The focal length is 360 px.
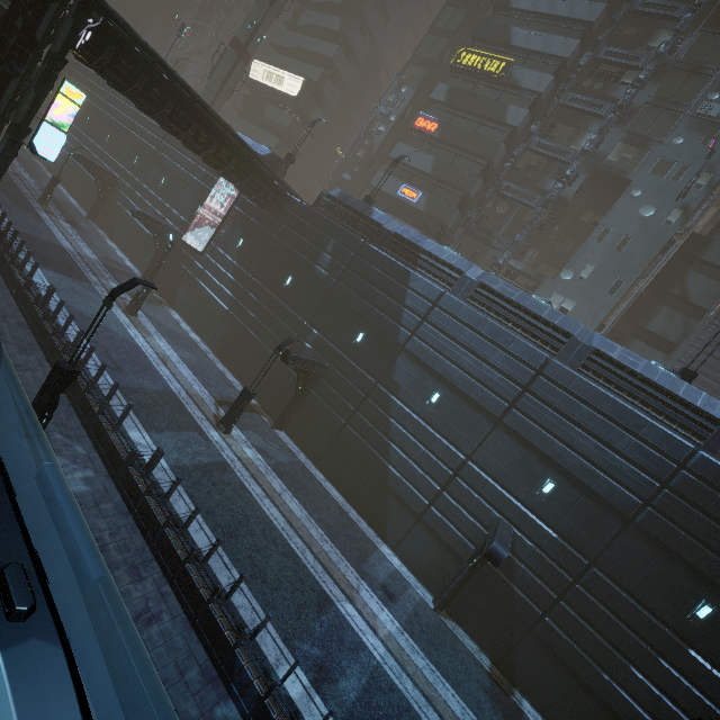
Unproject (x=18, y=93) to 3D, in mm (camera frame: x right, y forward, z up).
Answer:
(-13863, 14617, 10803)

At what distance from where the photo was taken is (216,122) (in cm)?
1831

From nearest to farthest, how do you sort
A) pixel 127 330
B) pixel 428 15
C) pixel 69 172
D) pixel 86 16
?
pixel 86 16 → pixel 127 330 → pixel 69 172 → pixel 428 15

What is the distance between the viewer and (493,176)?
2944 cm

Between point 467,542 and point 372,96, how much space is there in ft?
179

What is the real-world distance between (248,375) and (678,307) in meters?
31.0

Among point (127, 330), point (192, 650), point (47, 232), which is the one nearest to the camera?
point (192, 650)

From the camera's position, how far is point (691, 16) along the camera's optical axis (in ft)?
83.0

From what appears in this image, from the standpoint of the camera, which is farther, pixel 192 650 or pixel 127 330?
pixel 127 330

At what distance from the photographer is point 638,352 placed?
26.4m

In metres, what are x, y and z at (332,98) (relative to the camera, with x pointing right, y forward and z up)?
(-3.37, 44.00, 31.97)

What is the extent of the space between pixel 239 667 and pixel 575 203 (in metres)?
37.2

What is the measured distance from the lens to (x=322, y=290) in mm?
22188

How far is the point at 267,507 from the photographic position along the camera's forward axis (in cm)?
1460

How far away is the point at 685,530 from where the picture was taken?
13305 millimetres

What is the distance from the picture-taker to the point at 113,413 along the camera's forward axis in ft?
44.9

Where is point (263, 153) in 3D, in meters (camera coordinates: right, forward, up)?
(-7.23, 27.06, 15.52)

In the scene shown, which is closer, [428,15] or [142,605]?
[142,605]

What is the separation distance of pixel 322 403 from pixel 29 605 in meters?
17.7

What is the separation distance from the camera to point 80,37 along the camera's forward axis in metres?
14.2

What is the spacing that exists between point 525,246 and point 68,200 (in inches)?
1714

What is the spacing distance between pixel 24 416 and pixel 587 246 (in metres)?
33.8

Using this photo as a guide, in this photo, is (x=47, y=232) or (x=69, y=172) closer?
(x=47, y=232)
